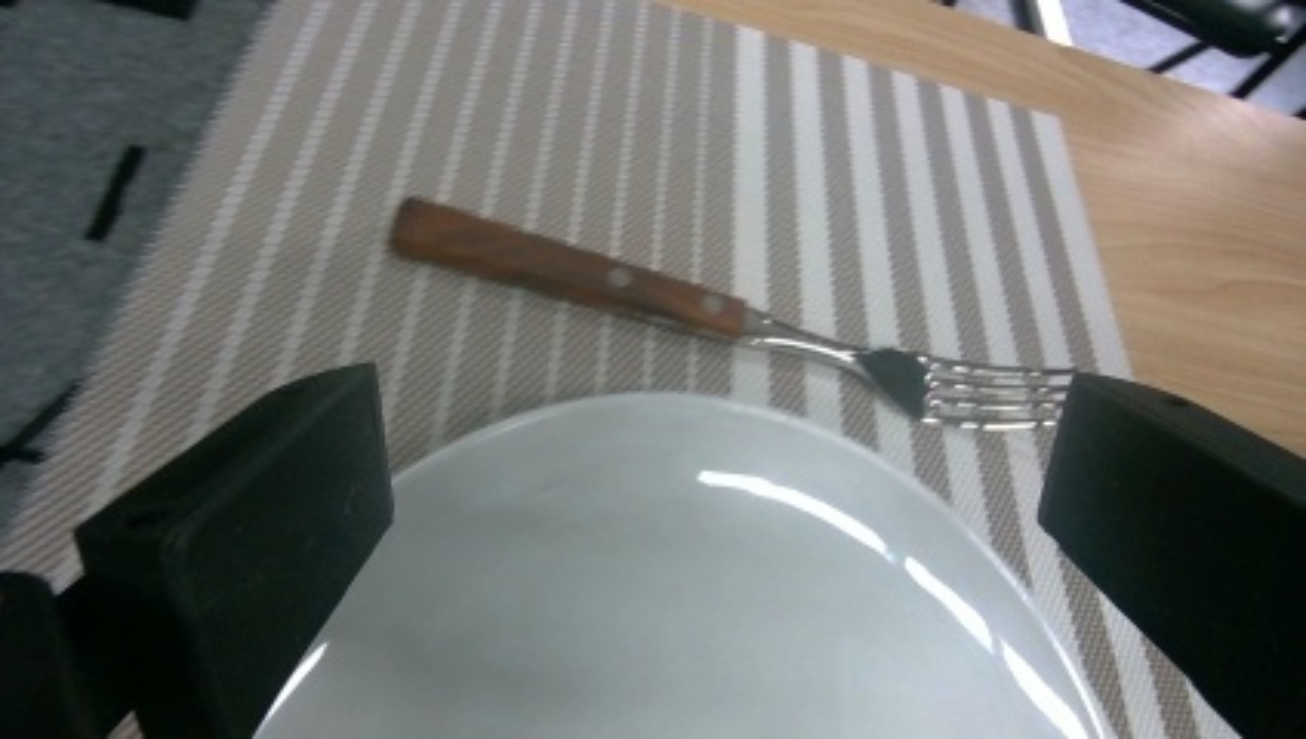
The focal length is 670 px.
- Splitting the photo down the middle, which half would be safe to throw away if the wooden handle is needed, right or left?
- Right
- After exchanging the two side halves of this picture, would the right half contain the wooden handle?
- Yes
